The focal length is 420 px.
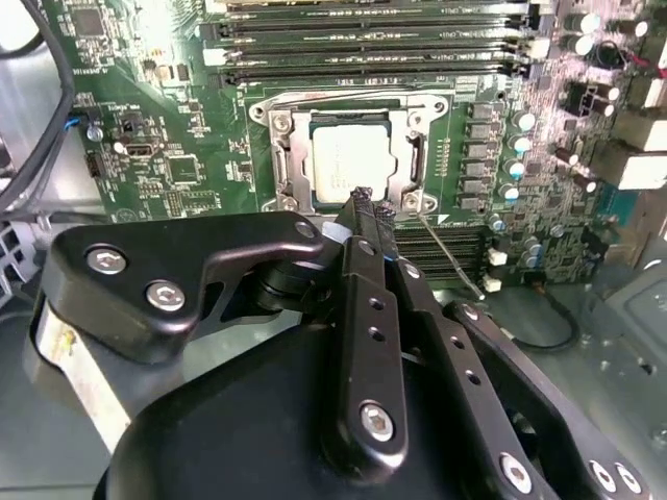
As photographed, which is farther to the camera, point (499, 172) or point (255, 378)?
point (499, 172)

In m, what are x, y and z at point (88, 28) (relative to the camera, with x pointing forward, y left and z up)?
(0.192, 0.115, 0.103)

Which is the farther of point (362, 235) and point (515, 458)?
point (362, 235)

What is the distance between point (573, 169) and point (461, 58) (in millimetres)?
94

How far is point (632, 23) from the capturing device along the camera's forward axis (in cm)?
19.2

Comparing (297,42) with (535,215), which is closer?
(297,42)

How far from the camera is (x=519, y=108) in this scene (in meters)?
0.22

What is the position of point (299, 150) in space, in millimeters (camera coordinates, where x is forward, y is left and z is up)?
(217, 17, 51)

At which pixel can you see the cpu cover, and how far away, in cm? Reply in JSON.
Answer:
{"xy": [282, 156], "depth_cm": 22.0}

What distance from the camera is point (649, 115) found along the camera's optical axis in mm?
199

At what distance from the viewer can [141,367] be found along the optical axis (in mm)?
70

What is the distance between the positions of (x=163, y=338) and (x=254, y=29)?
0.17 meters

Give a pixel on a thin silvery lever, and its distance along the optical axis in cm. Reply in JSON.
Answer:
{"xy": [446, 251], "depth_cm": 25.5}

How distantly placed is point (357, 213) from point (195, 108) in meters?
0.12

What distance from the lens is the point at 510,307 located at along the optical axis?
0.26 meters

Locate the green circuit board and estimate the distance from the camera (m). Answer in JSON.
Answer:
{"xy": [178, 114], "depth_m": 0.213}

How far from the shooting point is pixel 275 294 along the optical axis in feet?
0.35

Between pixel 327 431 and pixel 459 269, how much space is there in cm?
21.2

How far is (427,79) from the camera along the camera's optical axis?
20.6 cm

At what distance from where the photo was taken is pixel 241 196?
0.780 feet
